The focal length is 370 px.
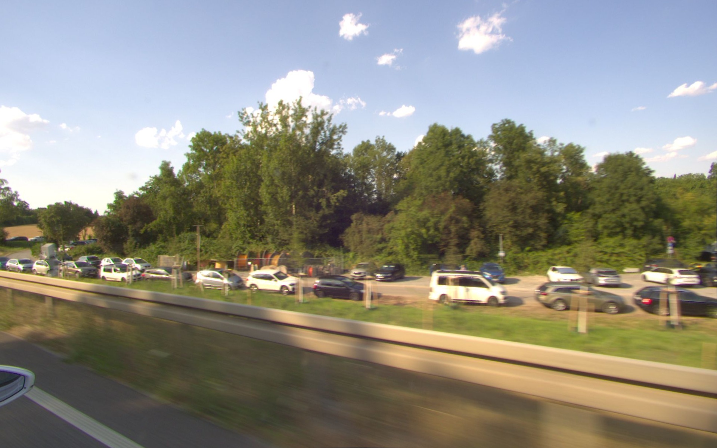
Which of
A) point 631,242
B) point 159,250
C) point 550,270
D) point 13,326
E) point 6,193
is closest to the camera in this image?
point 13,326

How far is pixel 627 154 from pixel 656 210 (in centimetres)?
908

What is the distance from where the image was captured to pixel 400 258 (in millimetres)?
39919

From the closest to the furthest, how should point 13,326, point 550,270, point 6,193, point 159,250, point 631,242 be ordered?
1. point 13,326
2. point 550,270
3. point 631,242
4. point 159,250
5. point 6,193

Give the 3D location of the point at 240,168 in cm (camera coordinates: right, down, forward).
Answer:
(-1548, -781, 4778)

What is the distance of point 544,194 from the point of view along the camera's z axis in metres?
43.4

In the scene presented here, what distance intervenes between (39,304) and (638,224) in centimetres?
4923

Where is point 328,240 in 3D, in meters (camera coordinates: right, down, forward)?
(-4.35, 1.32, 51.33)

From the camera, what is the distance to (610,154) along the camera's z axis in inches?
1712

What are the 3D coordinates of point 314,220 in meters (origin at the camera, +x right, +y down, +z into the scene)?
(-5.39, -1.21, 44.21)

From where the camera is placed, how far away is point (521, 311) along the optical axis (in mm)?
22446

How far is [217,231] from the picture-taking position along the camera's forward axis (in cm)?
5504

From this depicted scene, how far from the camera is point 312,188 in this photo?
4630cm

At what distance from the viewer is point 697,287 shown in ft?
98.6

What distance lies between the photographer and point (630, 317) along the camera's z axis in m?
20.9

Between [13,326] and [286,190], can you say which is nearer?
[13,326]

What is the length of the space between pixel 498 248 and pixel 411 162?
74.4 feet

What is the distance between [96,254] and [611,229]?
241 ft

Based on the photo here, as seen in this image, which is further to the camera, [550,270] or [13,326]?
[550,270]

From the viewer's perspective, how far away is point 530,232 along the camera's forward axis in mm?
39953

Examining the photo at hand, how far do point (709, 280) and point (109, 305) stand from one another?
39.9 m

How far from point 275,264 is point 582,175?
42.5 meters

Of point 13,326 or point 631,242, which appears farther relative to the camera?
point 631,242
